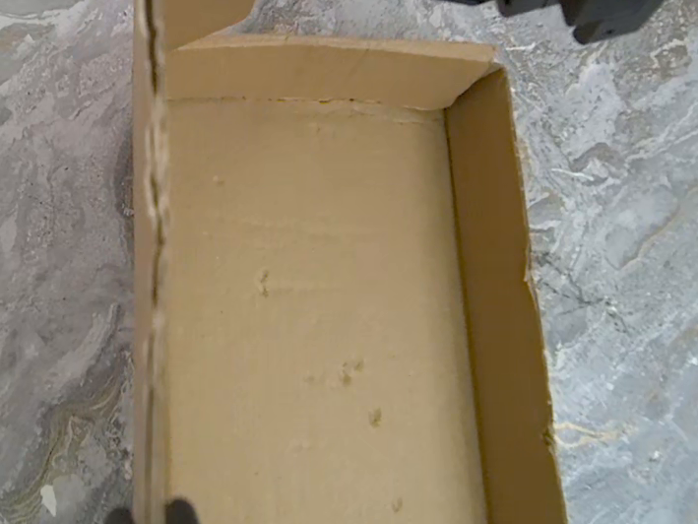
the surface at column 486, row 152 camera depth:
35.1 centimetres.
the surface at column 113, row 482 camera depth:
30.7 centimetres.
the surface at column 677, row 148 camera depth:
41.9 centimetres.
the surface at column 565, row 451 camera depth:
38.2 centimetres.
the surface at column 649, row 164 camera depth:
41.2 centimetres.
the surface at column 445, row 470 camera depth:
35.7 centimetres.
